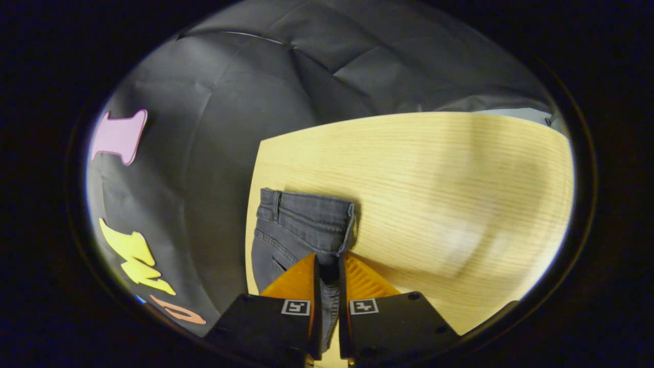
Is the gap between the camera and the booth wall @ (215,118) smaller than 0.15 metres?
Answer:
No
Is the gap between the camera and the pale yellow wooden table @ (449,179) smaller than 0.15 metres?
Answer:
Yes
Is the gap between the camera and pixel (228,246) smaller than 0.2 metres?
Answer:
No
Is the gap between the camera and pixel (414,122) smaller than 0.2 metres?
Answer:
Yes
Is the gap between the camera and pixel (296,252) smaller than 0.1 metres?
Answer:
No
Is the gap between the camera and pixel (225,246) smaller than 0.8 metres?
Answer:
Yes
